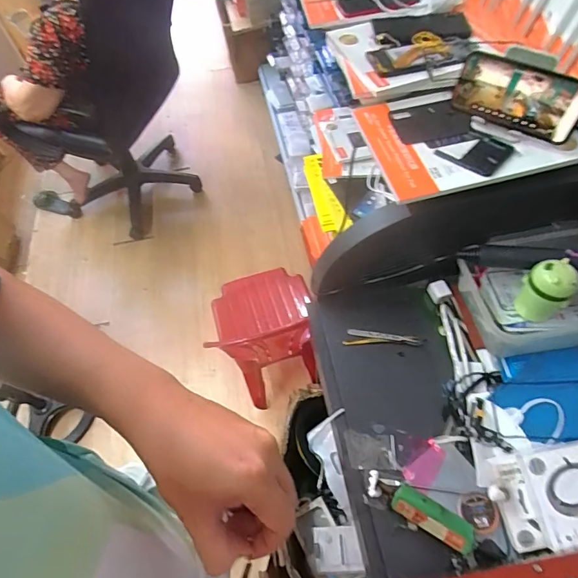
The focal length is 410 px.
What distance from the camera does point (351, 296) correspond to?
712 mm

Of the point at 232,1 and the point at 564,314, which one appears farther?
the point at 232,1

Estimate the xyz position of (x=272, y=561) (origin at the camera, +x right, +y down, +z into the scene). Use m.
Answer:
(-0.038, 0.641, 0.975)

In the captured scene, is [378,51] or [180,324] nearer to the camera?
[378,51]

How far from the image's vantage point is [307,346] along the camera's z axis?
47.70 inches

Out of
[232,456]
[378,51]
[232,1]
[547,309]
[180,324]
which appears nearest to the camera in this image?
[232,456]

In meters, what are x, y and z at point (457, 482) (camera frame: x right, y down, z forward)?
(0.228, 0.263, 0.565)

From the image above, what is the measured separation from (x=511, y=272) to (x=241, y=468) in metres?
0.530

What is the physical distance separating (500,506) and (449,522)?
0.239 feet

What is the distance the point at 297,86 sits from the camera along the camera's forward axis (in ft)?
5.555

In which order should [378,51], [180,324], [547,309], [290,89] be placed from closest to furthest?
[547,309]
[378,51]
[180,324]
[290,89]

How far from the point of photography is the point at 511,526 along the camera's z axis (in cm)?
51.9

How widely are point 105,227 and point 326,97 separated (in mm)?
1134

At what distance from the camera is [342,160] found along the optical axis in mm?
1090

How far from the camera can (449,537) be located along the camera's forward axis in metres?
0.504

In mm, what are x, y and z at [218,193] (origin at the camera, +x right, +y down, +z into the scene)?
(-337, -457, 1954)

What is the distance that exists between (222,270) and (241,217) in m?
0.274

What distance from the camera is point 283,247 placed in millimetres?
1716

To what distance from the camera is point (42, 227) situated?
190.5 cm

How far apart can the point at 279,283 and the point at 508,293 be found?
756 millimetres

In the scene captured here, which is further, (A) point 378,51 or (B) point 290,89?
(B) point 290,89

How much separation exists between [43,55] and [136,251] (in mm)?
825

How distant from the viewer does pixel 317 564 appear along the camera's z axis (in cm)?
101.9
